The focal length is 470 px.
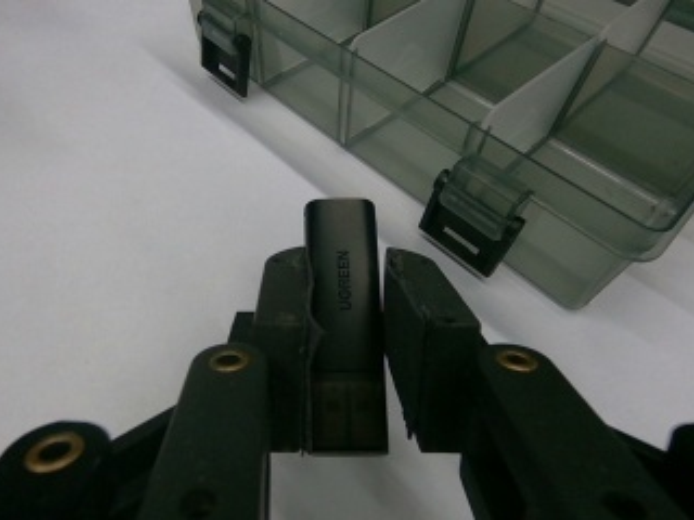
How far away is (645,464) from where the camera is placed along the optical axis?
0.214ft

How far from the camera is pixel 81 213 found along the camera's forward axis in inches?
6.01

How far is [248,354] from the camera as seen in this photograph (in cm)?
6.9

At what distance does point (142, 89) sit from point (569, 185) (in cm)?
16.7

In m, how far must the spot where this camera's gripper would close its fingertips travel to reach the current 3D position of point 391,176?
0.07

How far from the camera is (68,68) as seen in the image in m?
0.20

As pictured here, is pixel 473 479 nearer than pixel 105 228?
Yes

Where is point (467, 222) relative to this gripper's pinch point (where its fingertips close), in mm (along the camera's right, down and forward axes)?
(35, -17, 24)

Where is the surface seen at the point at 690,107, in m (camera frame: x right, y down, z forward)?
(0.101, -0.045, 0.148)

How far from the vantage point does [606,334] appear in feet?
0.47

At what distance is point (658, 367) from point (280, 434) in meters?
0.12

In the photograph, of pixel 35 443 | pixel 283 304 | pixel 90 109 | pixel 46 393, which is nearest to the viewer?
pixel 35 443

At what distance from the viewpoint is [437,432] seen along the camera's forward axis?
0.256 ft

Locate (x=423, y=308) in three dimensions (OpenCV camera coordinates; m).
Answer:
(0.012, 0.008, 0.076)

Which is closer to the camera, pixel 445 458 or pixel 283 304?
pixel 283 304

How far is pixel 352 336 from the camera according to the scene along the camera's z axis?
3.35 inches

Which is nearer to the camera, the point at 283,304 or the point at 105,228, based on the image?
the point at 283,304

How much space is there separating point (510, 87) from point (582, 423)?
15.9 centimetres

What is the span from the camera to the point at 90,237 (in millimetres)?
148

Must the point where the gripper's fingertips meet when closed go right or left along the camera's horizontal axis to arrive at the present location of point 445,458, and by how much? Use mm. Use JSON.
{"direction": "right", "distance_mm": 25}

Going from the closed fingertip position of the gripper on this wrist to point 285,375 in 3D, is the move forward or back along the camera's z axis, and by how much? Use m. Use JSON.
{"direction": "back", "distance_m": 0.041}

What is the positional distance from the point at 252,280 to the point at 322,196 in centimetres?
4.1

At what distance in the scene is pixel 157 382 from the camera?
123 mm

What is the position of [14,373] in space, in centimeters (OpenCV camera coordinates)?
(-9.1, 3.1, 12.1)

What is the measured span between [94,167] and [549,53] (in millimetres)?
166

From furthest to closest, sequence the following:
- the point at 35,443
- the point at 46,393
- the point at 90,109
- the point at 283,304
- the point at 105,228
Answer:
the point at 90,109 → the point at 105,228 → the point at 46,393 → the point at 283,304 → the point at 35,443

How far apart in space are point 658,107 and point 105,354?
182 mm
